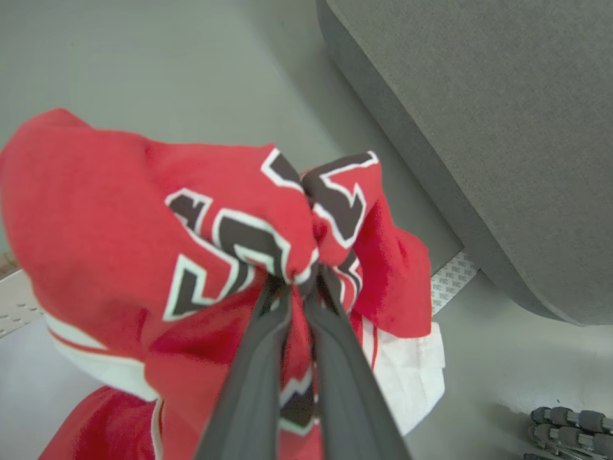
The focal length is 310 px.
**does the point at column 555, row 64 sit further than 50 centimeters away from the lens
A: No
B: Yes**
A

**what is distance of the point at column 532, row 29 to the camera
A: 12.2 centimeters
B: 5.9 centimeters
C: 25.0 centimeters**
C

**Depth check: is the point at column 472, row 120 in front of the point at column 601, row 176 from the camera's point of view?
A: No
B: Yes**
A

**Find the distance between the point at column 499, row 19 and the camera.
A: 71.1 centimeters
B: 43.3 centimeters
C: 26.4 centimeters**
C

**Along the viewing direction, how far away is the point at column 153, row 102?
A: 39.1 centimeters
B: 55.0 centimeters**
A

